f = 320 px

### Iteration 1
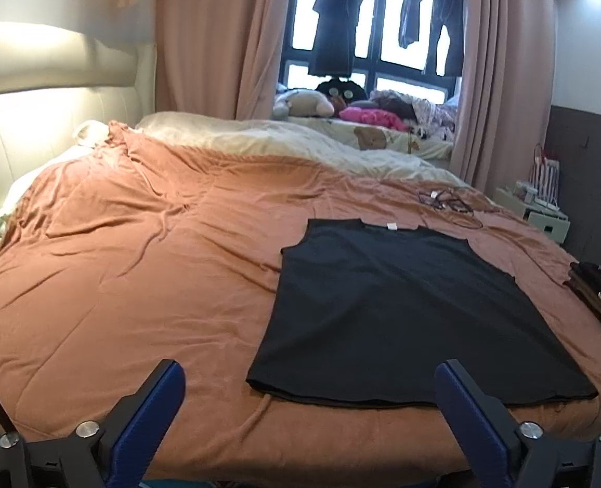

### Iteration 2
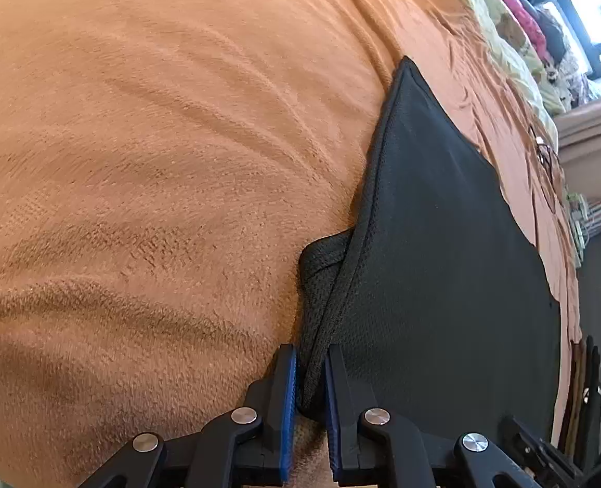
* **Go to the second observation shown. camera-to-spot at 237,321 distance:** 10.1 centimetres
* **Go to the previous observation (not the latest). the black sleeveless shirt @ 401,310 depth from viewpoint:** 43.0 centimetres
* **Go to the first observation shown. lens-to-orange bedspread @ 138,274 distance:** 46.9 centimetres
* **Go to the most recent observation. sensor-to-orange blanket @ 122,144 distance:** 9.2 centimetres
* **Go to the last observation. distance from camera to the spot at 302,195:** 13.6 centimetres
